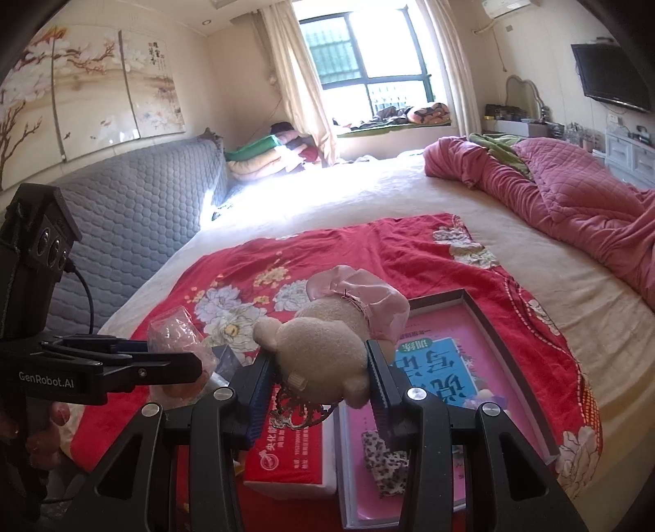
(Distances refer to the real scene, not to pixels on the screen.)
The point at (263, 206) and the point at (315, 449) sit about 1.214 metres from each other.
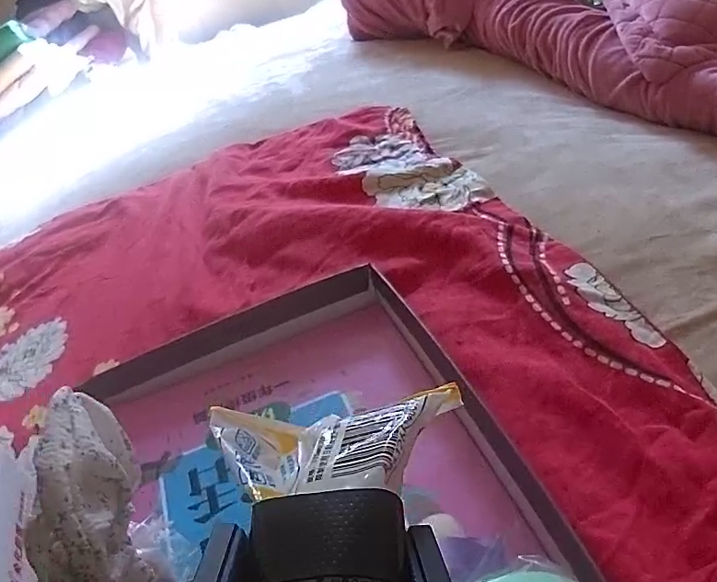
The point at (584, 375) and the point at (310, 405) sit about 0.149 metres from each other.
